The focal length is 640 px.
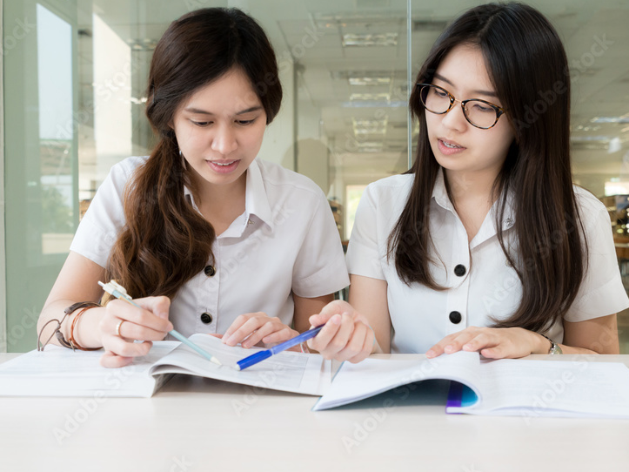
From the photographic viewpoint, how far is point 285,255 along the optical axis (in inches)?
53.8

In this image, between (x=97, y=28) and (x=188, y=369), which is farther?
(x=97, y=28)

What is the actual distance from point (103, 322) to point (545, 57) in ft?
3.08

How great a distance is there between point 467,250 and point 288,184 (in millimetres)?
415

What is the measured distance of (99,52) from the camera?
113 inches

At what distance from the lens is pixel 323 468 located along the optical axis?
23.0 inches

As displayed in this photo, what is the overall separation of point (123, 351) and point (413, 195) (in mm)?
714

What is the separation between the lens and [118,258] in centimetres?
125

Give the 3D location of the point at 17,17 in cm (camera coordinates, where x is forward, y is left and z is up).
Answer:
(270, 123, 90)

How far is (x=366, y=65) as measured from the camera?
9.07 ft

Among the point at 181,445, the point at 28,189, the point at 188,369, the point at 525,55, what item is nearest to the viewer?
the point at 181,445

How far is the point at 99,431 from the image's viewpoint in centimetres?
68

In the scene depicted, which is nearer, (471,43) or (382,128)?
(471,43)

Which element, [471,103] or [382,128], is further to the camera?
[382,128]

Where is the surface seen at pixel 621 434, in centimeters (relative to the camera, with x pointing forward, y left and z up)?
(67, -32, -21)

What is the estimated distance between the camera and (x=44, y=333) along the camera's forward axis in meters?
1.12

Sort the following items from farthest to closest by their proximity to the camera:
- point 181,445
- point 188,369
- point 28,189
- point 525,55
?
point 28,189
point 525,55
point 188,369
point 181,445

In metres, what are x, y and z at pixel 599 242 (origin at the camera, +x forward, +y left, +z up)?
(1.31, -0.59, -0.01)

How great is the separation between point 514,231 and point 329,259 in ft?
1.32

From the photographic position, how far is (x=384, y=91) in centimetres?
278

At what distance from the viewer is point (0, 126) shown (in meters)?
2.59

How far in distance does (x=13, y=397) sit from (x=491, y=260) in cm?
91

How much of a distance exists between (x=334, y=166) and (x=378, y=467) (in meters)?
2.32
